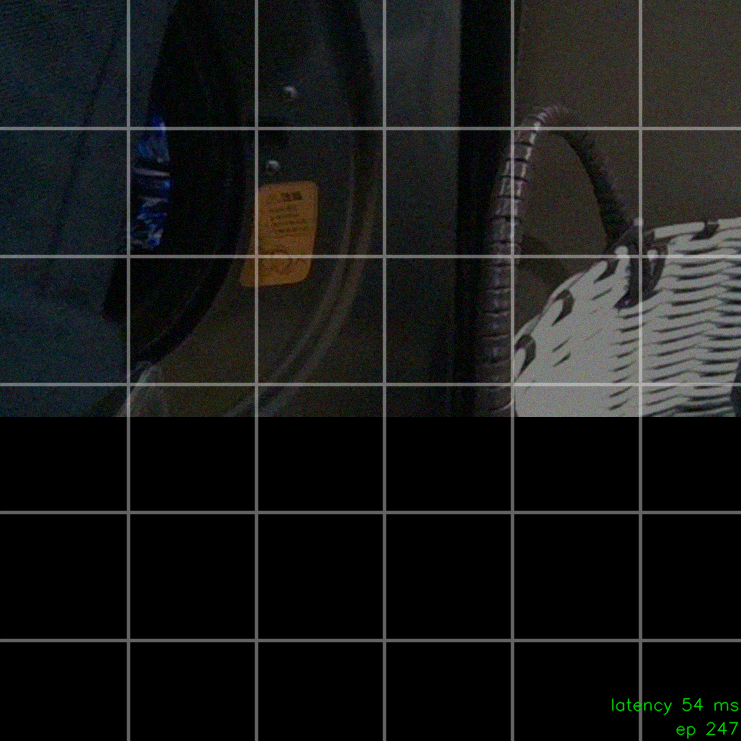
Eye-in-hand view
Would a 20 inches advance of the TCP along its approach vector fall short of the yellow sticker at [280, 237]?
no
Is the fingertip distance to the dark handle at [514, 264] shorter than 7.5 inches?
yes
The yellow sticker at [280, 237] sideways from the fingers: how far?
left by 2.3 inches
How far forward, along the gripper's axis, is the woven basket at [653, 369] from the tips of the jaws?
7.8 inches
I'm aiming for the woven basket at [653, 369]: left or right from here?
right
